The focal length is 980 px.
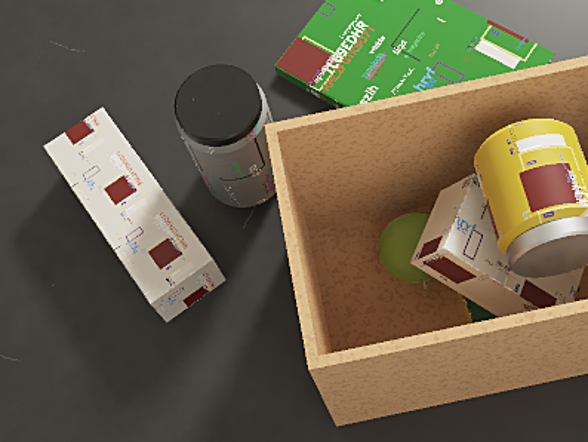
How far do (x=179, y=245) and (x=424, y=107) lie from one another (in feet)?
0.91

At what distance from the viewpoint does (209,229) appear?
0.99 m

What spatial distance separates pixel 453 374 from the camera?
0.80m

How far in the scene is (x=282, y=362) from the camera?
93.0 cm

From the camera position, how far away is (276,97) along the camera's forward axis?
3.403 feet

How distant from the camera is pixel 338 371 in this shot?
0.72m

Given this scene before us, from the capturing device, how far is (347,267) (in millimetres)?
953

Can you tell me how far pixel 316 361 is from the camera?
70.1cm

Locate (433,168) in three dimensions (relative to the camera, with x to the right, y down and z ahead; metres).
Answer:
(0.127, -0.048, 0.887)

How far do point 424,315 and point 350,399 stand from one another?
150mm

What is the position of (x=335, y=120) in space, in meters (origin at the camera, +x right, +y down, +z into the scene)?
(0.033, -0.079, 0.773)

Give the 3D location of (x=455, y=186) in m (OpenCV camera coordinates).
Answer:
(0.139, -0.030, 0.838)

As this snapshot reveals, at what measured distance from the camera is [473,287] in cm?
82.4

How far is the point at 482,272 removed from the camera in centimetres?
79.3
